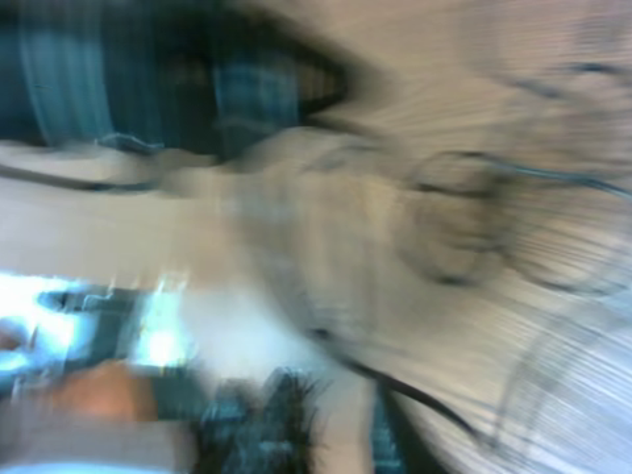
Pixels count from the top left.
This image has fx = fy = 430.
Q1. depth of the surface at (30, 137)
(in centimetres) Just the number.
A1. 15.8

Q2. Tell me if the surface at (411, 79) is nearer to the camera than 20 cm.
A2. no

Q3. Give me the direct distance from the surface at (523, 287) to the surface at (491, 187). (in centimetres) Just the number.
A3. 9.8

